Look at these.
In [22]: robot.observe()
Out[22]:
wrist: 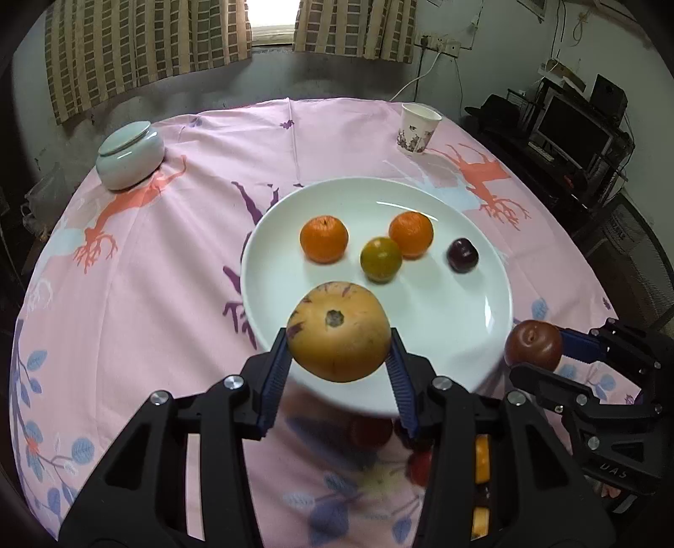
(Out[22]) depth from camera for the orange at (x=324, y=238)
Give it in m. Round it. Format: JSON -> {"answer_m": 0.23}
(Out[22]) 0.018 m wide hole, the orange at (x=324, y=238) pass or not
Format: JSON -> {"answer": false}
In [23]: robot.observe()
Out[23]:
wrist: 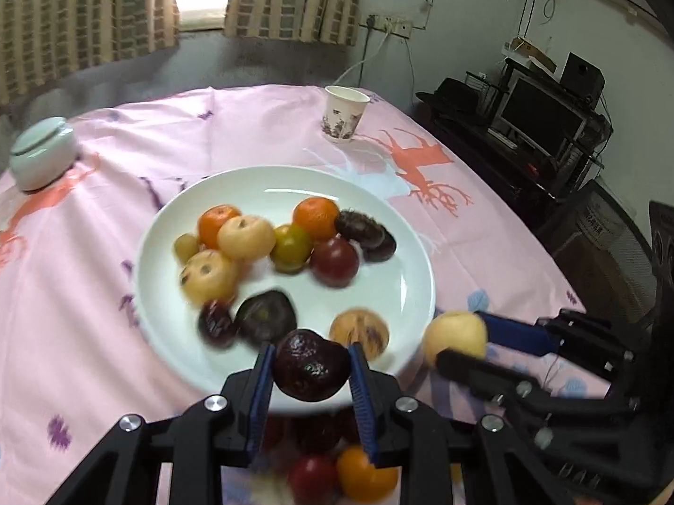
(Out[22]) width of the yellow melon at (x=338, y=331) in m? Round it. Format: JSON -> {"answer_m": 0.04}
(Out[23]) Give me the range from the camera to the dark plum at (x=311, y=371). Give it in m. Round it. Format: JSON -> {"answer_m": 0.11}
